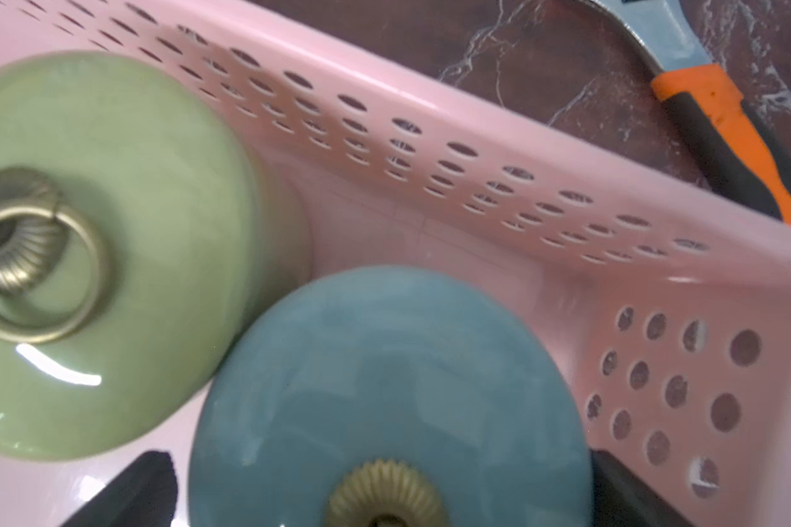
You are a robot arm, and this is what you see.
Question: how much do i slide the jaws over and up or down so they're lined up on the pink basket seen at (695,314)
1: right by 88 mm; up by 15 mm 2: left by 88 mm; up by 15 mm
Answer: 1: right by 88 mm; up by 15 mm

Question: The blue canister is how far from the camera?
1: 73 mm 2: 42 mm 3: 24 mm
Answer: 1: 73 mm

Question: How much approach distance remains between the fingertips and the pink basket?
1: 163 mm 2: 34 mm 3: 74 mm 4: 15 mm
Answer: 2: 34 mm

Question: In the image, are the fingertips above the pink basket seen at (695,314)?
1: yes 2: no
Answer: 2: no

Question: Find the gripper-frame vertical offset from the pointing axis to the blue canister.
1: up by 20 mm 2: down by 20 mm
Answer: 1: up by 20 mm

